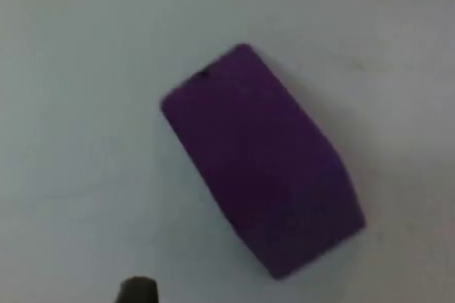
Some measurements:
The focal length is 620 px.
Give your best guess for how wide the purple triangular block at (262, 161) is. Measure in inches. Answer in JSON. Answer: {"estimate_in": 1.2}
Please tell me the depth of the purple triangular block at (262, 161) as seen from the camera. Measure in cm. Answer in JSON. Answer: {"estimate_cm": 14.5}
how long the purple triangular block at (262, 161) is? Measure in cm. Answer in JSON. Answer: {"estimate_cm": 6.0}
